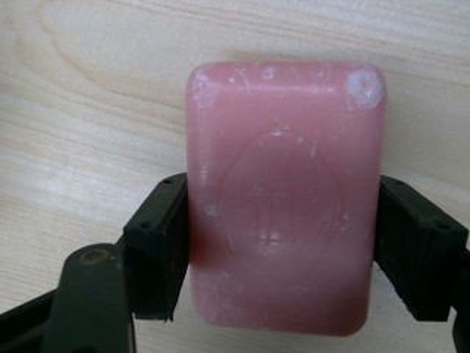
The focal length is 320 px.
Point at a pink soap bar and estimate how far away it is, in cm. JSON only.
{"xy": [285, 118], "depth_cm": 7.4}
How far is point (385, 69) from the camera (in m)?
0.104
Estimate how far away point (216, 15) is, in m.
0.106
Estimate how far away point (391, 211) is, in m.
0.080
